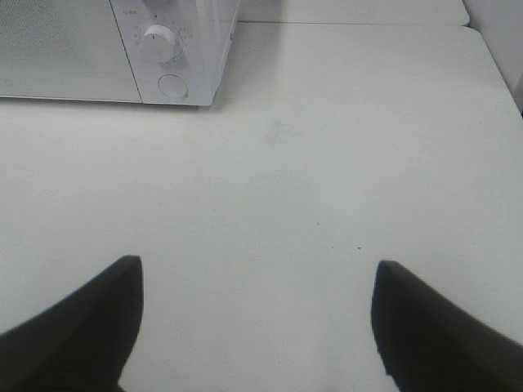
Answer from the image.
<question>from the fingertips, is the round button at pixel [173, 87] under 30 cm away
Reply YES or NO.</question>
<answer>NO.</answer>
